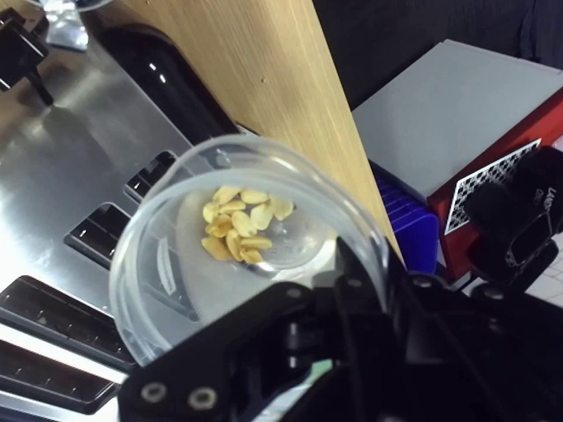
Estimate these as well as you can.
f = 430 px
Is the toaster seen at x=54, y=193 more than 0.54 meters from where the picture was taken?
no

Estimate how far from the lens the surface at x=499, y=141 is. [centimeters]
126.6 centimeters

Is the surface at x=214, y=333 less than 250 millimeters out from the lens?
yes

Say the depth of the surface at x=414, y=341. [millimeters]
113 millimeters

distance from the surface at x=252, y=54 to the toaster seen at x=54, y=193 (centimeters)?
29.0 centimeters

